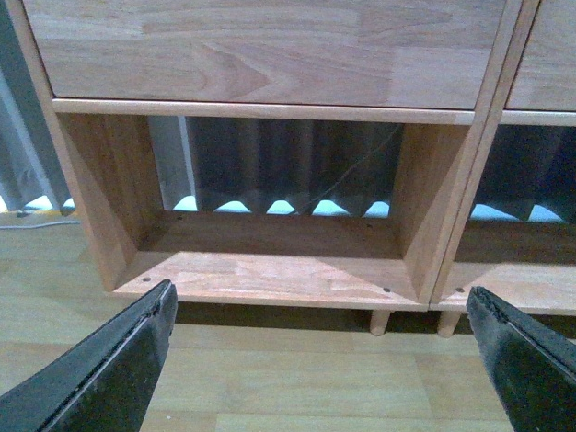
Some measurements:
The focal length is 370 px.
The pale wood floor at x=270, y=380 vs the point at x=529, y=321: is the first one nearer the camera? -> nope
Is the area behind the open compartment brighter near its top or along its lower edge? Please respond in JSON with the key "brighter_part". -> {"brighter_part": "lower edge"}
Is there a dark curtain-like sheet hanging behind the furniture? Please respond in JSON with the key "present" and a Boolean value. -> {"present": true}
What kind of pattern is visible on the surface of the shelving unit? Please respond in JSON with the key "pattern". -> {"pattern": "wood grain"}
